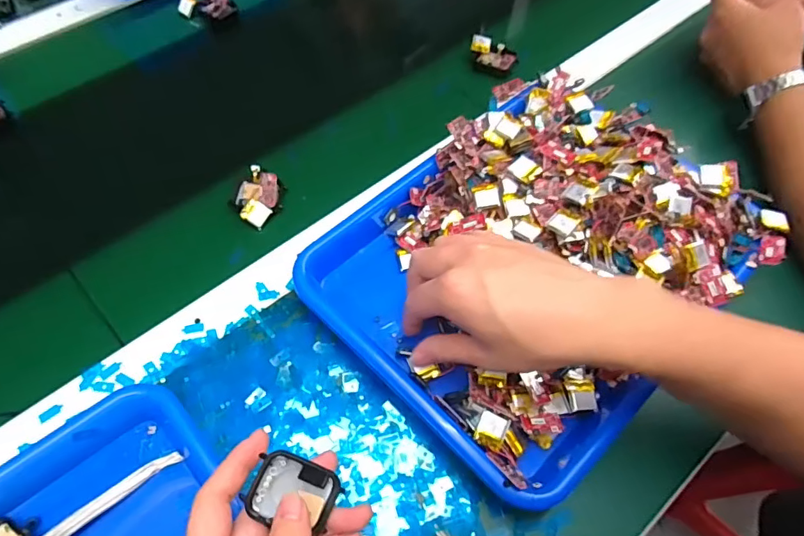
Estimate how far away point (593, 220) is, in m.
0.348
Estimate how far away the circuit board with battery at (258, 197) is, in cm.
42.6
